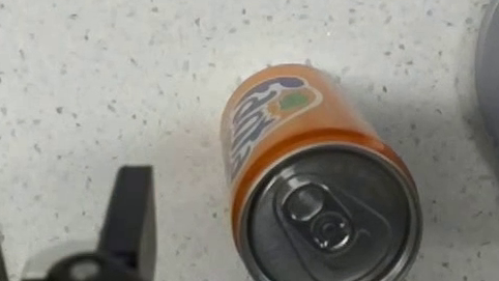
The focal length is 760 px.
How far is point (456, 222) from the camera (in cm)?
33.6
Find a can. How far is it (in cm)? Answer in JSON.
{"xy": [321, 186], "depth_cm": 22.2}
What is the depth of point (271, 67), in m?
0.313
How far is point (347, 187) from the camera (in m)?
0.224
